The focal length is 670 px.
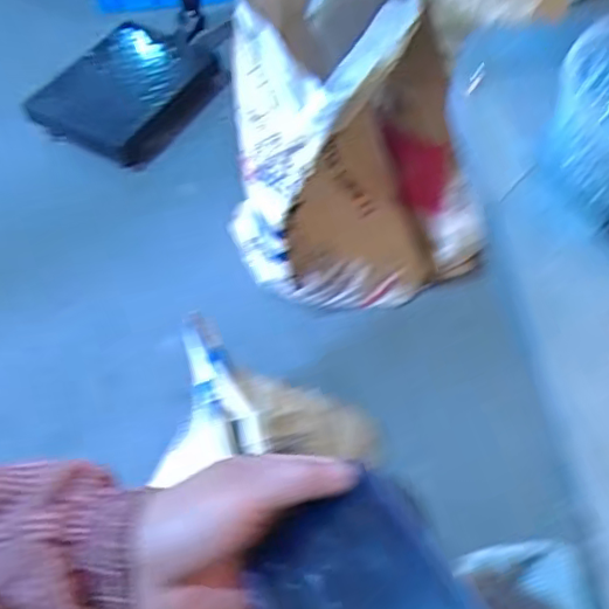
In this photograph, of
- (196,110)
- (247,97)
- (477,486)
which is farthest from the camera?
(196,110)

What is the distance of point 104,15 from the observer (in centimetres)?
200.4

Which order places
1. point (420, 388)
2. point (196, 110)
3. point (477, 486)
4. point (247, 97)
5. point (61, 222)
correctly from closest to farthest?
point (247, 97) → point (477, 486) → point (420, 388) → point (61, 222) → point (196, 110)

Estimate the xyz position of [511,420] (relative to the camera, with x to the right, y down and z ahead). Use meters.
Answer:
(0.389, 0.217, 1.257)

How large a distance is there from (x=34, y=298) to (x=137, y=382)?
30.8 cm

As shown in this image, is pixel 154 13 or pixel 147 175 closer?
pixel 147 175

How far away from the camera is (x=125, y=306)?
1450 mm

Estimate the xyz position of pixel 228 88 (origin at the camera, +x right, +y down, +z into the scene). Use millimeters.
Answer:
(-202, -577, 1783)

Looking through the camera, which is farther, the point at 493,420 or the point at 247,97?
the point at 493,420

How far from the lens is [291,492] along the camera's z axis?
0.328 meters

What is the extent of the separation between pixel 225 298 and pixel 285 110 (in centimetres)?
52.1

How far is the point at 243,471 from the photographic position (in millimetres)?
331

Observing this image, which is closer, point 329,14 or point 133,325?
point 329,14

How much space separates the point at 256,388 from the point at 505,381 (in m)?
0.515

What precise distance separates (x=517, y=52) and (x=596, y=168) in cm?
12.6

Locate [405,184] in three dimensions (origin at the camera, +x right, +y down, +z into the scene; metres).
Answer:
(0.219, -0.263, 1.449)

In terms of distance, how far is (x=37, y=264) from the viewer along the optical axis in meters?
1.478

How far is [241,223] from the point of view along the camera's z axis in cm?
142.1

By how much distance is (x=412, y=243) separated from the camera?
1.375m

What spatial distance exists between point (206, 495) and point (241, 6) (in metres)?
0.903

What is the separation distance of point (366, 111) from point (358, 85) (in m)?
0.248

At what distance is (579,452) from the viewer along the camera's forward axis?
35.2 centimetres

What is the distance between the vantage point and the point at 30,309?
4.722 feet
